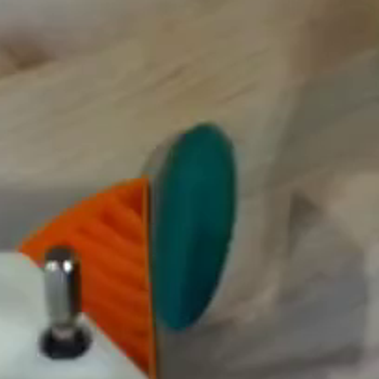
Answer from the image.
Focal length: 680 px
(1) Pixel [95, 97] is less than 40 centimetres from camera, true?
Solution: Yes.
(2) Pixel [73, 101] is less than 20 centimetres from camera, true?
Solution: No.
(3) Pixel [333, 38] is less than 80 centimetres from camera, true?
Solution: Yes.
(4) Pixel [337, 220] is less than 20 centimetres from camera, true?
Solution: No.
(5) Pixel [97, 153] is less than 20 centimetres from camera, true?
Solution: No.
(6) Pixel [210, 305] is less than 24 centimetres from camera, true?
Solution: No.
